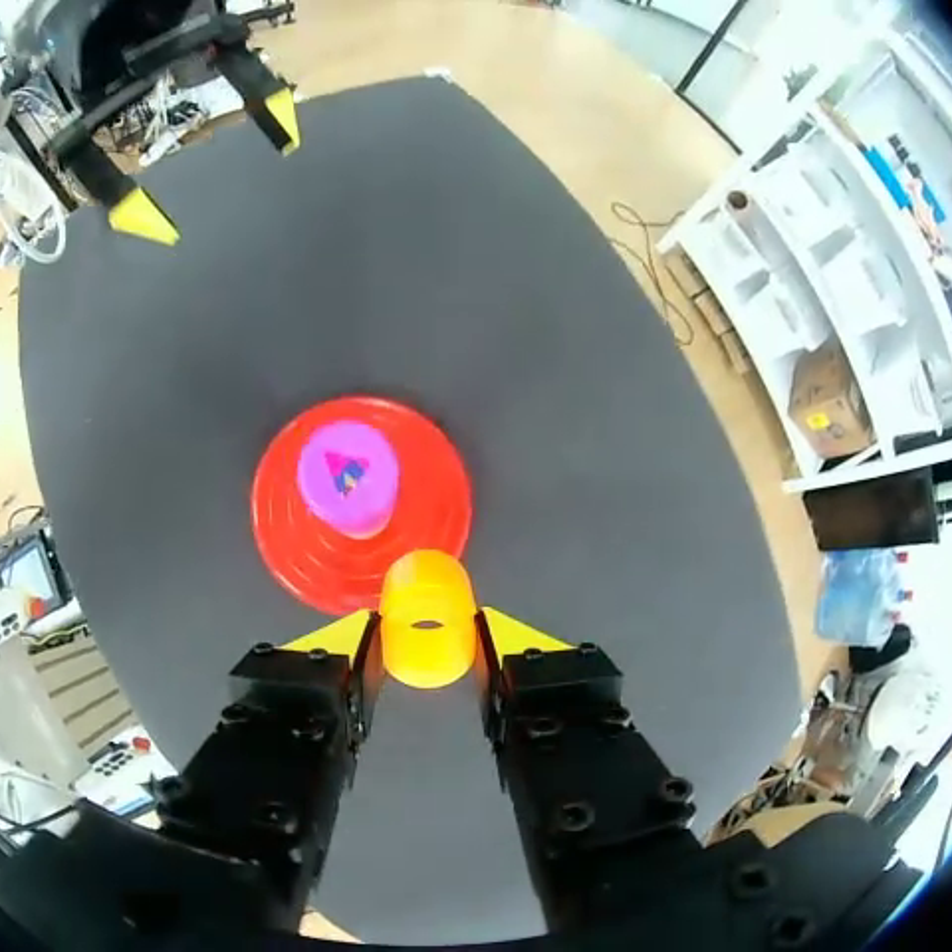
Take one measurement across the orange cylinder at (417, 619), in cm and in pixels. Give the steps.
True span ≈ 2.3 cm
Endpoints: (381, 619), (475, 619)
Span in the image = 475 - 381 = 94 px
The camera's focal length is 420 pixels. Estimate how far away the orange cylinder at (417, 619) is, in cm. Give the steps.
Depth = focal length · true span / span in the image = 420 · 2.3 / 94 = 10.3 cm
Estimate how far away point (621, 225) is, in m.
1.34
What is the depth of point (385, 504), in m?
0.22
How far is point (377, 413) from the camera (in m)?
0.32
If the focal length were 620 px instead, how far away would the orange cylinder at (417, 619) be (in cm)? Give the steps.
Depth = focal length · true span / span in the image = 620 · 2.3 / 94 = 15.2 cm
